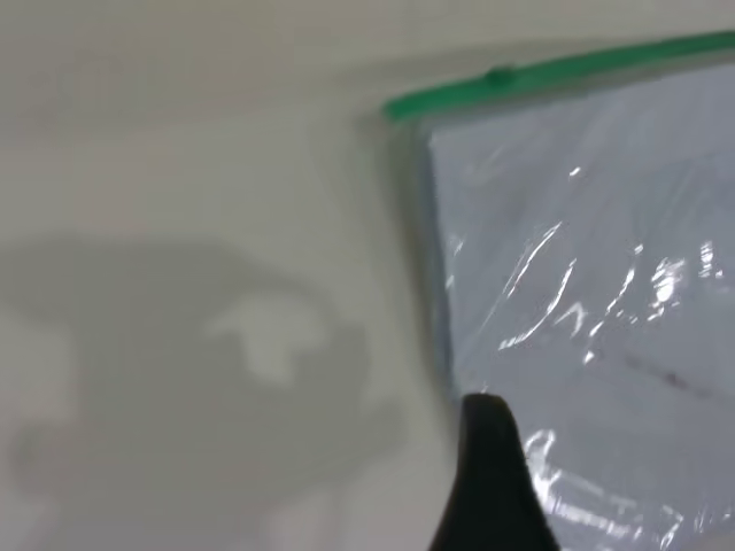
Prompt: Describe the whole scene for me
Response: A shiny clear bag with something flat and greyish inside sits on the right, with a green closure along its top edge. A dark pointed fingertip comes in from the bottom, over the bag's left edge. The rest is a plain pale surface with a soft shadow on the left.

Prompt: Along the viewing direction, how far away is the zipper near <551, 75>? Tell me briefly.
Response: Approximately 34 cm.

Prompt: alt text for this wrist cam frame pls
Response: A clear plastic bag with a green strip along its top edge lies on a pale surface near a dark gripper tip.

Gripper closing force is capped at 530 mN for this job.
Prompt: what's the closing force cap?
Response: 530 mN

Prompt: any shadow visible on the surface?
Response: Yes, on the left

Prompt: Say how far point <118, 414> is from the zipper near <551, 75>. Tell me briefly.
Response: Close to 25 cm.

